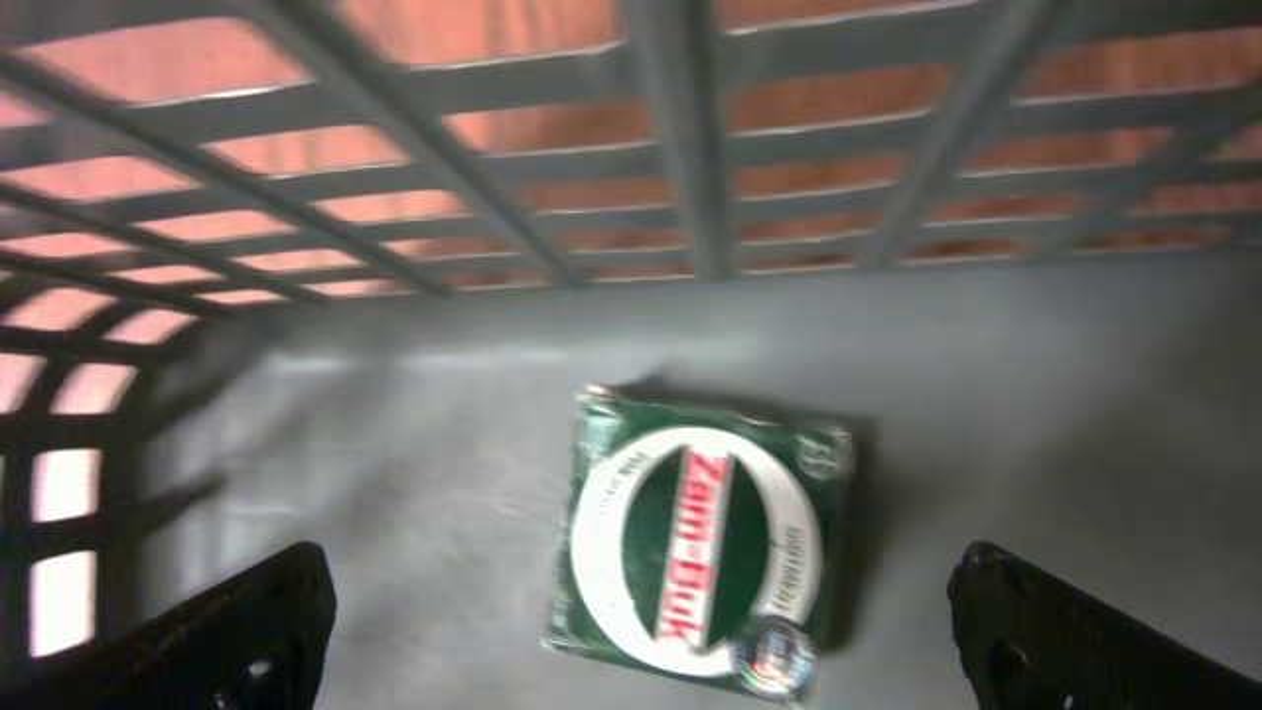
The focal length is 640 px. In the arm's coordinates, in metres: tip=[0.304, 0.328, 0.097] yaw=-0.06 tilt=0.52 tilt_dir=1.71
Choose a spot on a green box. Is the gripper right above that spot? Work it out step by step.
Green box: pixel (701, 543)
Where the gripper would land: (656, 515)
Gap right in the image ≈ 0.010 m
Gap up in the image ≈ -0.006 m
Image right, in the arm's axes = (cos(yaw), sin(yaw)) = (cos(-0.06), sin(-0.06)) = (0.998, -0.060)
Image up, in the arm's axes = (-sin(yaw), cos(yaw)) = (0.060, 0.998)
Move = gap right * image right + gap up * image up = 0.010 * (0.998, -0.060) + (-0.006) * (0.060, 0.998) = (0.010, -0.007) m
New position = tip + move = (0.304, 0.328) + (0.010, -0.007) = (0.314, 0.321) m
Distance to move = sqrt(0.010^2 + (-0.007)^2) = 0.012 m
Lined up (within 0.02 m)? 0.012 < 0.02, so yes
